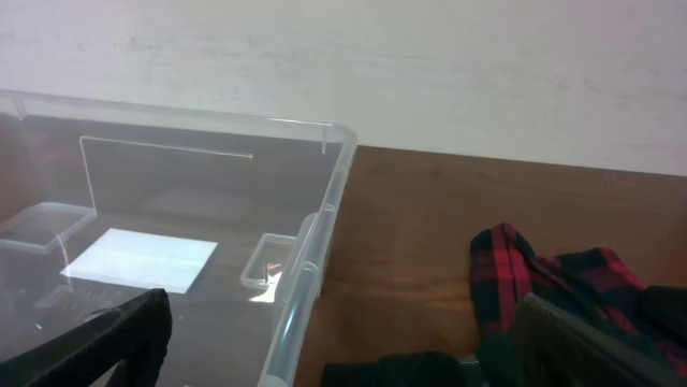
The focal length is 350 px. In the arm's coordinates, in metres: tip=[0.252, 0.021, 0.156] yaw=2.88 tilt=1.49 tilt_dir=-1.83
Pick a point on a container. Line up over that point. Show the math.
Container: at (175, 199)
Spot straight below the gripper: below the picture
Offset right in the picture ~ -0.185 m
Offset up in the picture ~ 0.267 m
Picture right, in the arm's axes = (cos(yaw), sin(yaw)) = (cos(2.88), sin(2.88)) = (-0.966, 0.259)
Picture up, in the arm's axes = (-sin(yaw), cos(yaw)) = (-0.259, -0.966)
Move = offset right * picture right + offset up * picture up = -0.185 * (-0.966, 0.259) + 0.267 * (-0.259, -0.966) = (0.110, -0.306) m
New position = tip + move = (0.252, 0.021) + (0.110, -0.306) = (0.362, -0.285) m
Distance to move = sqrt(0.110**2 + (-0.306)**2) = 0.325 m
Lined up before moving (within 0.02 m)? 0.325 >= 0.02, so no
